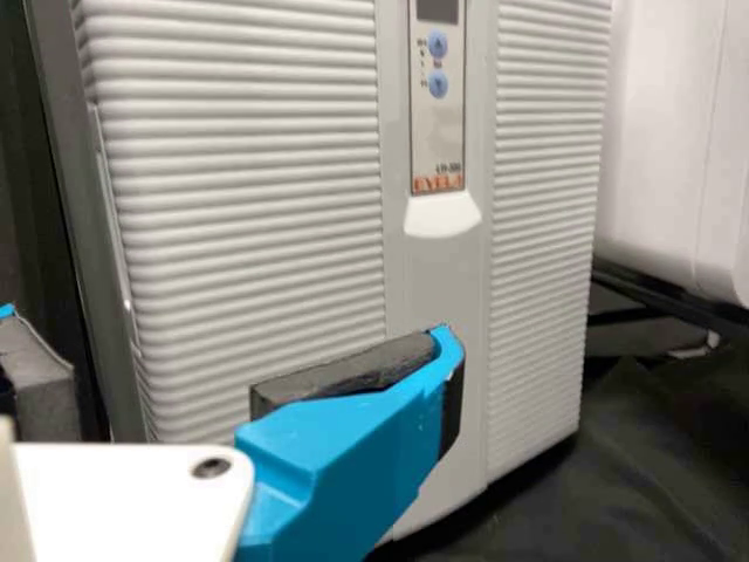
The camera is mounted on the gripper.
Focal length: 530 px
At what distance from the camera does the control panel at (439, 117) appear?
In camera coordinates, the control panel at (439, 117) has a depth of 266 millimeters.
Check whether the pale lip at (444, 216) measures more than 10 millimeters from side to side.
yes
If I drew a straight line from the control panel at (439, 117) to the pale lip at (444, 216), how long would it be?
Taking depth into account, the control panel at (439, 117) and the pale lip at (444, 216) are 50 millimeters apart.
